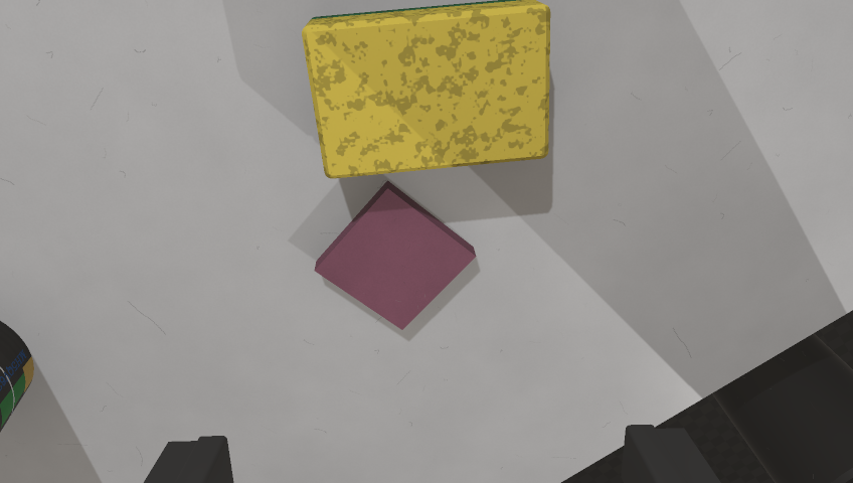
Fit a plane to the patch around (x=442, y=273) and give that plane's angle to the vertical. 90 degrees
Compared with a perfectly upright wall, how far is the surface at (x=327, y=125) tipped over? 90 degrees
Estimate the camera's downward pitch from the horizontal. 63 degrees
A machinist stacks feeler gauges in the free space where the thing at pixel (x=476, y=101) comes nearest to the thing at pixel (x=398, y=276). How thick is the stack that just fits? 0.5 in
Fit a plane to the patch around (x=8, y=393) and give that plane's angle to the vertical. 4 degrees
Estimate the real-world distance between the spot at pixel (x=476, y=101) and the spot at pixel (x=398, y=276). 3.7 in
